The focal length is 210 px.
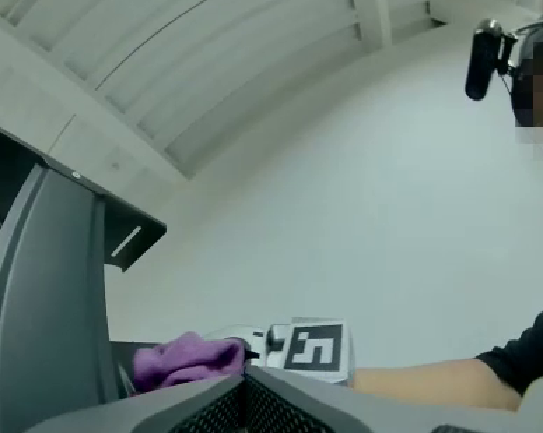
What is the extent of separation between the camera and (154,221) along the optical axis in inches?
9.58

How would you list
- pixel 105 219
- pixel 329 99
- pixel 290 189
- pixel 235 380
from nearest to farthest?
pixel 235 380
pixel 105 219
pixel 290 189
pixel 329 99

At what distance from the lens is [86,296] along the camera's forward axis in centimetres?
9.2

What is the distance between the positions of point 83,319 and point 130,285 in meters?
1.27

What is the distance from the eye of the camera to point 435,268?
25.71 inches

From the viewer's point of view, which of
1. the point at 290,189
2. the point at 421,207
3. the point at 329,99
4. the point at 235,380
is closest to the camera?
the point at 235,380

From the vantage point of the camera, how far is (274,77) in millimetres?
1284

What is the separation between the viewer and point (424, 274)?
25.84 inches

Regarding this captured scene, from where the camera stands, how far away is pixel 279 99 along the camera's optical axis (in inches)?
50.57

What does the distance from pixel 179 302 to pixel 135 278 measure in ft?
1.34

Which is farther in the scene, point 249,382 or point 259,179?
point 259,179

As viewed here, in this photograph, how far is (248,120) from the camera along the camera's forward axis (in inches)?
50.42

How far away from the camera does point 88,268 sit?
0.11 m

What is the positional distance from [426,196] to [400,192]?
0.337ft

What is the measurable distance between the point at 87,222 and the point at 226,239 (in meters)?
0.84

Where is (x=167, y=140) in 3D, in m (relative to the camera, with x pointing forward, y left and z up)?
(1.176, 0.597, 0.477)

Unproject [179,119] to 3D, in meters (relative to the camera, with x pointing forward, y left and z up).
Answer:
(1.150, 0.505, 0.582)

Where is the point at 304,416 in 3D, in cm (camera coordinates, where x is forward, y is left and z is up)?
(5.3, -1.4, -6.9)

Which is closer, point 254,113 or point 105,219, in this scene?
point 105,219

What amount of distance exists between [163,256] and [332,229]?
2.891 feet

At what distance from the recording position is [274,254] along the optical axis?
858 mm

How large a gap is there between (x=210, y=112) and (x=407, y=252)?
1.23 metres

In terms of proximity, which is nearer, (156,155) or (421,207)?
(421,207)
